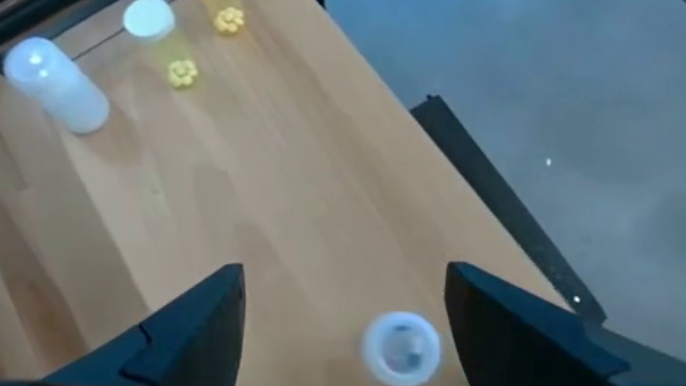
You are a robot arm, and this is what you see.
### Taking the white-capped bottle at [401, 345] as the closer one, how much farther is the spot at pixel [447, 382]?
The gap is 0.049 meters.

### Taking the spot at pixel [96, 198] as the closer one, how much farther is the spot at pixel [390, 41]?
The gap is 1.219 meters.

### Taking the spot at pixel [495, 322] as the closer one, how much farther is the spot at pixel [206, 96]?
The gap is 0.222 meters.

